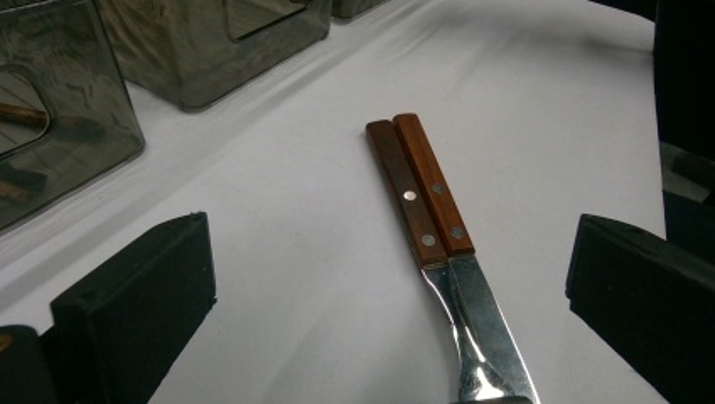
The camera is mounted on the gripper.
From the camera, how far is point (540,308)? (in inches) No need to be exact. Return JSON. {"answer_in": 6}
What's the depth of point (471,63) in this frame? (in inches) No need to be exact. Return JSON. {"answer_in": 12}
What's the range from the camera to point (419,320)? (in inches) No need to be exact. Return JSON. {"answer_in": 6}
Find the distance between point (223,206) and the camera. (in inches) No need to be exact. Return JSON. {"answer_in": 7}
Relative to the camera, is point (102,69) nearer than point (279,164)? Return JSON. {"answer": true}
What distance separates point (299,236) from the camera? (in inches) No need to be exact. Return JSON. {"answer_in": 7}
Between point (102,69) and point (223,206), how far is it? (in inches) No need to be exact. Return JSON. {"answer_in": 3}
How far does point (471,63) sit from point (299,236)? (in inches) No need to be exact. Return JSON. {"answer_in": 9}
